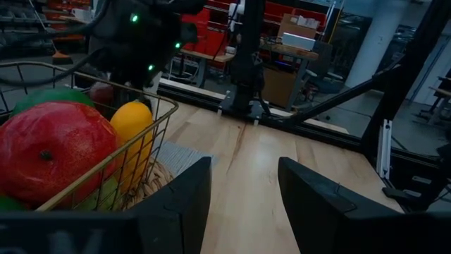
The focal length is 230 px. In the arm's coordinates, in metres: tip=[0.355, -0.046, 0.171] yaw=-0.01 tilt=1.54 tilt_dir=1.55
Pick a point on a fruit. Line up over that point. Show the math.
Fruit: pixel (58, 137)
Going straight down, the gripper lands: below the picture
Offset right in the picture: about -0.118 m
Offset up in the picture: about 0.044 m
Picture right, in the arm's axes = (cos(yaw), sin(yaw)) = (cos(-0.01), sin(-0.01)) = (1.000, -0.010)
Picture up, in the arm's axes = (-sin(yaw), cos(yaw)) = (0.010, 1.000)
Move = offset right * picture right + offset up * picture up = -0.118 * (1.000, -0.010) + 0.044 * (0.010, 1.000) = (-0.118, 0.045) m
Target = tip + move = (0.355, -0.046) + (-0.118, 0.045) = (0.237, -0.001) m
Length of the move = sqrt((-0.118)^2 + 0.045^2) = 0.126 m
Lined up before moving (within 0.02 m)? 0.126 >= 0.02, so no
